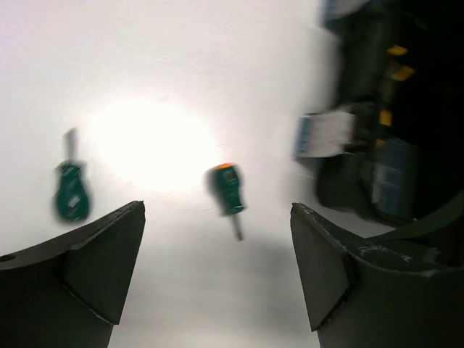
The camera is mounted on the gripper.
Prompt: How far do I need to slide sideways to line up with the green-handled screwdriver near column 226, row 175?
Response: right: 4 mm

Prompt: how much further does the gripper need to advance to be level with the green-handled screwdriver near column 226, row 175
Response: 129 mm

